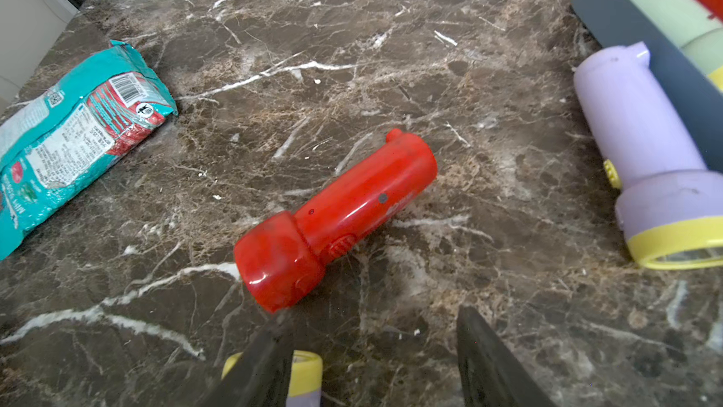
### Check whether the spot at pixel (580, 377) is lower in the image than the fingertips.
Yes.

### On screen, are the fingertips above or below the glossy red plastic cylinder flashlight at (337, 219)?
In the photo, the fingertips are below the glossy red plastic cylinder flashlight at (337, 219).

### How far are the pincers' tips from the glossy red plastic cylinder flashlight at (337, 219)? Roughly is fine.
That's about 6 centimeters.

